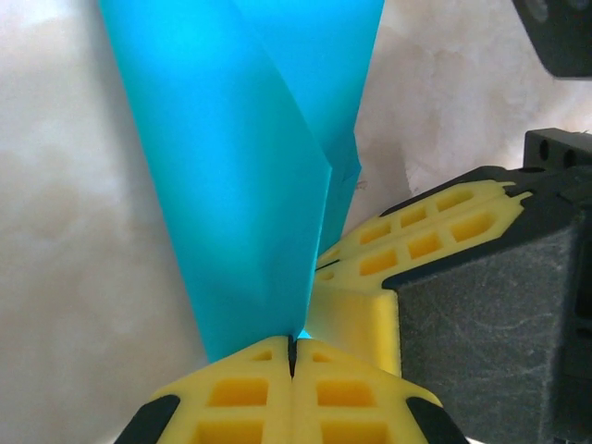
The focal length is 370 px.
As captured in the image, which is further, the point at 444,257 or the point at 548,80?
the point at 548,80

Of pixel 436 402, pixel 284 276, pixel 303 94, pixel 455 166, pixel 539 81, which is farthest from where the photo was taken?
pixel 539 81

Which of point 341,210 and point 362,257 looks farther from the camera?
point 341,210

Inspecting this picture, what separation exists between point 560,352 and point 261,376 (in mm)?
61

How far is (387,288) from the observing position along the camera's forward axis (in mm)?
77

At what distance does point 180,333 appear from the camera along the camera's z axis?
0.10 meters

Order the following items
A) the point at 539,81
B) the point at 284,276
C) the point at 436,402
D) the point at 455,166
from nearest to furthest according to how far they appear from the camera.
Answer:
the point at 436,402 → the point at 284,276 → the point at 455,166 → the point at 539,81

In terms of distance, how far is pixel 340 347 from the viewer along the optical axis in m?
0.09

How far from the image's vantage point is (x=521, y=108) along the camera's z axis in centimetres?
17.5

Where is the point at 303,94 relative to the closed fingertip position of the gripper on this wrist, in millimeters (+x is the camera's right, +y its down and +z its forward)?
(3, -72, 13)

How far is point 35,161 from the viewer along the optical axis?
0.07 metres

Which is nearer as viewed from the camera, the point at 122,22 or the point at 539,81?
the point at 122,22

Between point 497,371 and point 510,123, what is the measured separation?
13.7cm

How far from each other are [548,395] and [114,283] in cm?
9.9

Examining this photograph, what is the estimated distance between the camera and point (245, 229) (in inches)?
3.12

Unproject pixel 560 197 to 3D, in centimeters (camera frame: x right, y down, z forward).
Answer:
(5.7, -0.6, 7.5)

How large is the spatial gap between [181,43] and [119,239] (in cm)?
4.6

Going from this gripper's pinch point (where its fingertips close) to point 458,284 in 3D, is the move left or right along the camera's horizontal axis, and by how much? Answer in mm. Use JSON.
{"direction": "right", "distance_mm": 33}

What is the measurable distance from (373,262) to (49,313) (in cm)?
7.7

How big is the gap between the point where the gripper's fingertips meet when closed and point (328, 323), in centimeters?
1.3

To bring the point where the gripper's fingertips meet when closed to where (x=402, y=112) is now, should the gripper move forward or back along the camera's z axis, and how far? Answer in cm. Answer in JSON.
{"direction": "forward", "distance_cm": 3.7}

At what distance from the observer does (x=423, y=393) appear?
0.213 ft

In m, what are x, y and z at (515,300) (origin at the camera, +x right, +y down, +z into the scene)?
(0.044, 0.015, 0.071)

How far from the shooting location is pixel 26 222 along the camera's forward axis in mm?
75

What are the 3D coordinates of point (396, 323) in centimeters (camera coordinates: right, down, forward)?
(2.3, 2.1, 7.8)

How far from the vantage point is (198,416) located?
0.06 metres

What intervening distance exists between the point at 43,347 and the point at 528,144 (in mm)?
152
